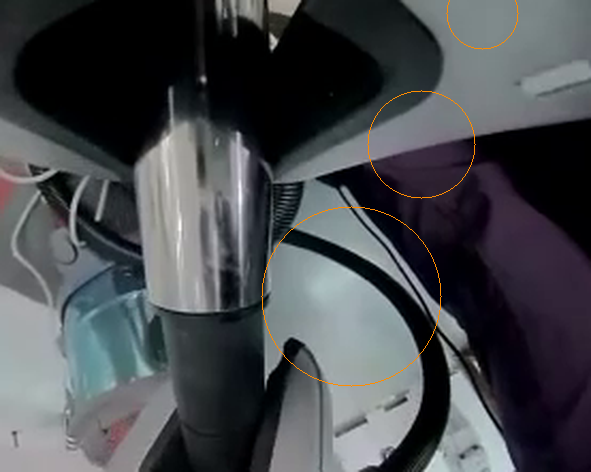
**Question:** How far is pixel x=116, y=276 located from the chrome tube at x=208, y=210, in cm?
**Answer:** Approx. 43.9 centimeters.

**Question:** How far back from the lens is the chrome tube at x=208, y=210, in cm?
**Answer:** Approx. 9.4 centimeters.

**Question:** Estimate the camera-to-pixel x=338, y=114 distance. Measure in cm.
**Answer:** Approx. 8.4 centimeters.

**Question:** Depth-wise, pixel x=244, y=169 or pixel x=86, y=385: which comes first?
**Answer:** Pixel x=244, y=169.

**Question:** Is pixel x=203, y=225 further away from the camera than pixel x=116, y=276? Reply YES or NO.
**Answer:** NO.

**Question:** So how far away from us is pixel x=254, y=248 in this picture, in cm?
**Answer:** Approx. 10.4 centimeters.

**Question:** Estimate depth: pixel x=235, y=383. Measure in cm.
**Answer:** Approx. 10.0 centimeters.

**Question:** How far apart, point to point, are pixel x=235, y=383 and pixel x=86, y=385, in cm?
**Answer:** Approx. 37.5 centimeters.

